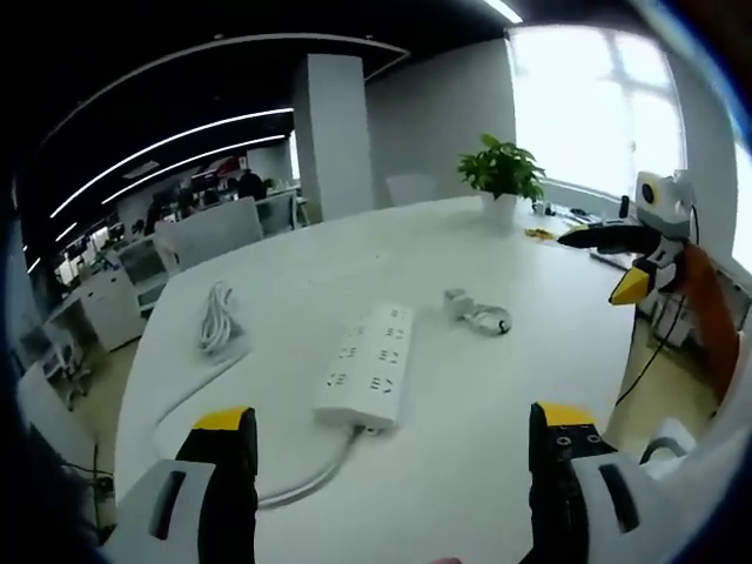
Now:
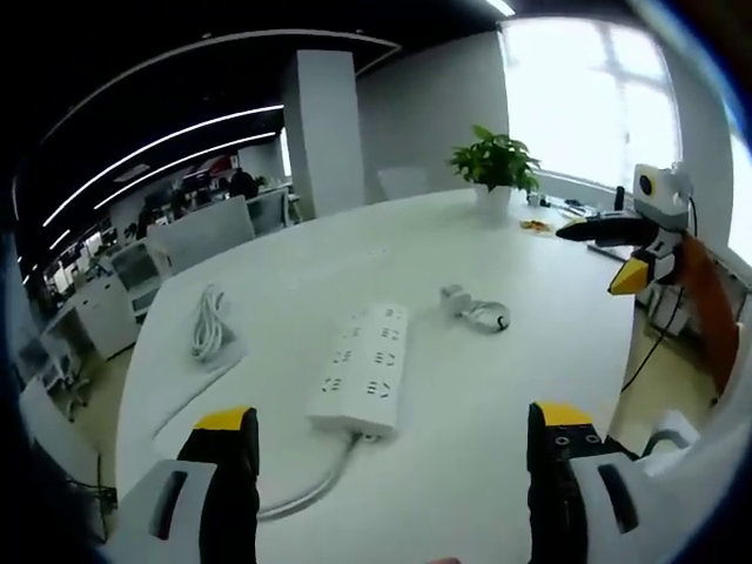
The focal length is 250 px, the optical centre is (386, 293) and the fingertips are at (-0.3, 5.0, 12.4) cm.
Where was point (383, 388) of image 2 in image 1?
[386, 384]
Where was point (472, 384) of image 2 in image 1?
[474, 384]
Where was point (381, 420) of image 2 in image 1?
[383, 413]
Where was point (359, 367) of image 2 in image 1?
[363, 363]
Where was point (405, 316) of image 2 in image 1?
[410, 317]
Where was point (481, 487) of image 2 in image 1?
[480, 482]
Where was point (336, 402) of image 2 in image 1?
[340, 396]
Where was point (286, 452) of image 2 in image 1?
[289, 443]
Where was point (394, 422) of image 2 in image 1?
[395, 416]
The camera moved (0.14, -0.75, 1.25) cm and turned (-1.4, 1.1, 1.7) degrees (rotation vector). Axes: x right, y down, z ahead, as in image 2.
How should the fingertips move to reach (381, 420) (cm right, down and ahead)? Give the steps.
Match in image 1: (383, 413)
Lens distortion: too large to triangulate
Depth ≈ 21.6 cm
Right of the camera ≈ -0.5 cm
Down from the camera ≈ 12.0 cm
From the fingertips = (right, down, depth) - fingertips = (-0.5, 12.0, 21.6) - (-0.3, 5.0, 12.4) = (-0.2, 7.0, 9.2) cm
Is that point where the fingertips would close? no
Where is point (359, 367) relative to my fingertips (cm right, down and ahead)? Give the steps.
Match in image 1: (363, 363)
Lens distortion: small
Corrected for the turn = (363, 363) rotated by (1.4, -1.1, -1.7) degrees = (360, 357)
Disparity in y = 357 - 367 = -10 px
Pixels from centre = 357 - 293 = 64 px
Depth = (focal length * move down - pixels from centre * move ahead) / disparity = (250 * (-0.75) - 64 * 1.25) / (-10) = (-187.5 - 80) / (-10) = -267.5 / (-10) = 26.8 cm
Right of the camera ≈ -3.0 cm
Down from the camera ≈ 8.2 cm
From the fingertips = (right, down, depth) - fingertips = (-3.0, 8.2, 26.8) - (-0.3, 5.0, 12.4) = (-2.7, 3.2, 14.4) cm
Is that point where the fingertips would close? no
